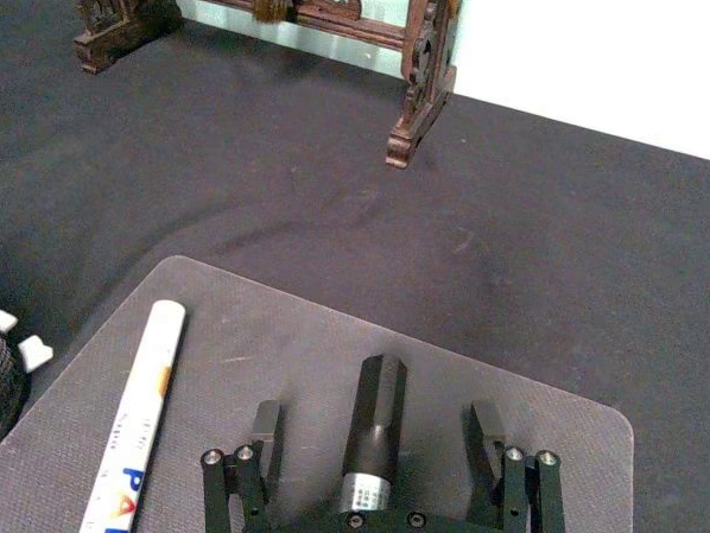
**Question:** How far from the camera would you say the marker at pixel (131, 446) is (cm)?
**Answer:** 16.7

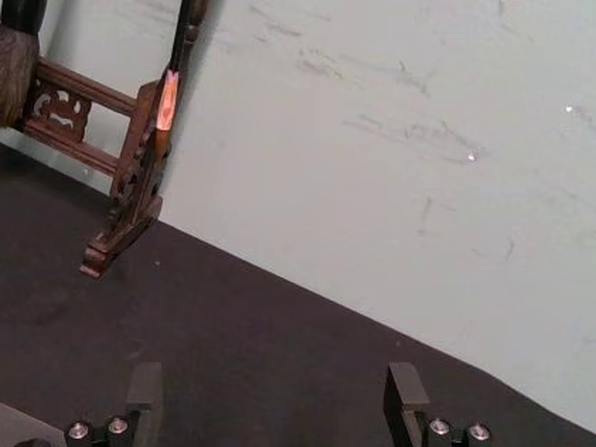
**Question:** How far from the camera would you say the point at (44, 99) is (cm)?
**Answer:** 37.0

